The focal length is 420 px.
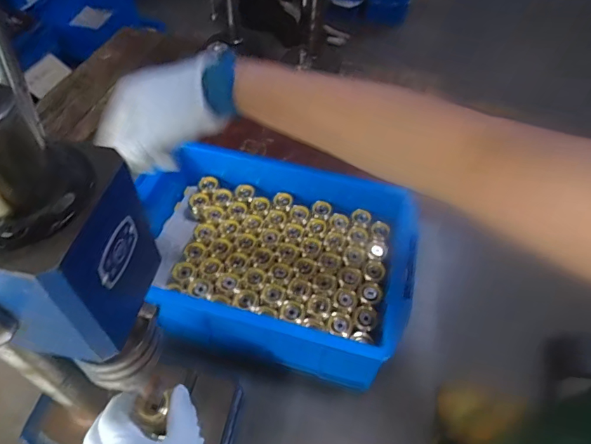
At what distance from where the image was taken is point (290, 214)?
1.860 ft

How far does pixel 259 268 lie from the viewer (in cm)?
51.4

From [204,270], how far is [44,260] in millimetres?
365

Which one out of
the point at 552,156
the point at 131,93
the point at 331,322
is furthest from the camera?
the point at 331,322

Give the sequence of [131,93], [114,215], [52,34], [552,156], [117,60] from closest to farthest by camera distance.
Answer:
[114,215]
[552,156]
[131,93]
[117,60]
[52,34]

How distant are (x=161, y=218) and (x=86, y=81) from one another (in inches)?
18.01

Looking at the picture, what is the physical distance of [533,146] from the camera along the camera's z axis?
310mm

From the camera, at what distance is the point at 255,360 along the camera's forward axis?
50.1 centimetres

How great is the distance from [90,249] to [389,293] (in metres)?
0.39

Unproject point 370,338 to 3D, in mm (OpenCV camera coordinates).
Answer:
(83, 128, 462)

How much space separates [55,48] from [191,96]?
1756 mm

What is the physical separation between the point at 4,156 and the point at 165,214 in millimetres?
473

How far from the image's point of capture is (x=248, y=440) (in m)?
0.45

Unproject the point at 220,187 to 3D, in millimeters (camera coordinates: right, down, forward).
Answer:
(-108, -50, 600)

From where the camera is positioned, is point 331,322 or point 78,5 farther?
point 78,5

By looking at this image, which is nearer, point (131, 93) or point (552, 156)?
point (552, 156)

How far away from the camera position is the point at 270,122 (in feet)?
1.16

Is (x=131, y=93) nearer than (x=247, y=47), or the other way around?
(x=131, y=93)

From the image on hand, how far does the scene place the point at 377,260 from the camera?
0.53 metres

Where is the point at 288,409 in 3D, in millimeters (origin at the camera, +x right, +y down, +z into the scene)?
(-8, 211, 473)

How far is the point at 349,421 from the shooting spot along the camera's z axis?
472 millimetres

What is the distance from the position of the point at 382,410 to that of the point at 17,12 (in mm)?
1794

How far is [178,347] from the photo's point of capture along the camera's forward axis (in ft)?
1.66
